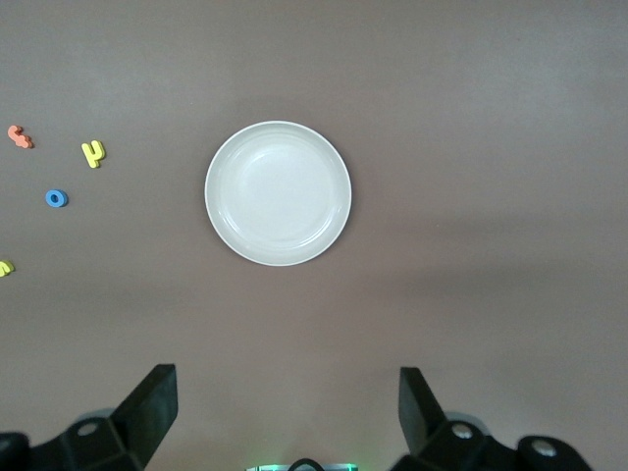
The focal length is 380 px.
- the beige plate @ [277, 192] distance along gripper axis: 15 inches.
- alignment offset from the tool axis to the beige plate: Left: 2 inches; up: 3 inches.
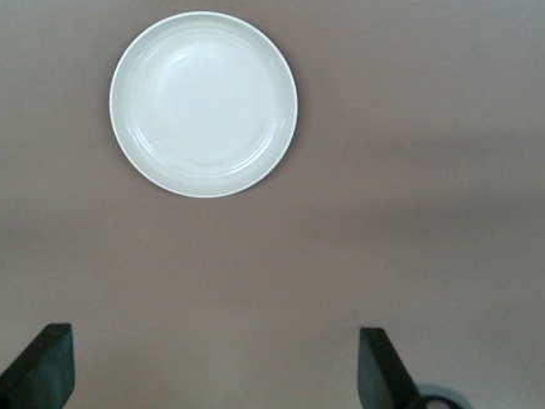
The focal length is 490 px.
- the beige plate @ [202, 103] distance along gripper axis: 15 inches.
- alignment offset from the tool axis to the beige plate: Left: 2 inches; up: 3 inches.
